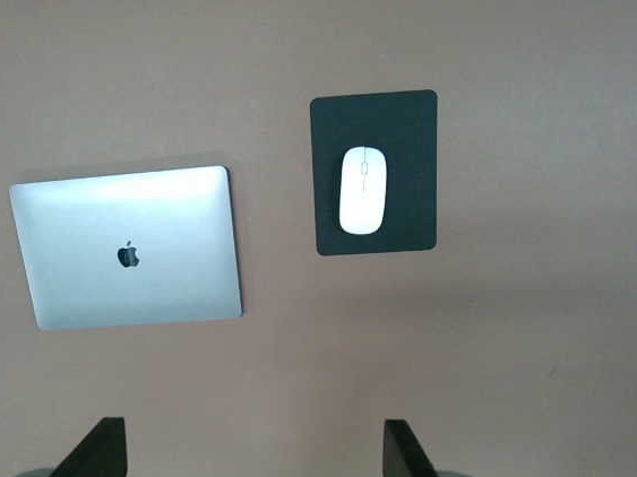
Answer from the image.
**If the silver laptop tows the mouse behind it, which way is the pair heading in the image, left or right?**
left

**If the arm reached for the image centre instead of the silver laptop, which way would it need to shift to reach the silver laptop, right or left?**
left

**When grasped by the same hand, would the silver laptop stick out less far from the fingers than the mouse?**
no

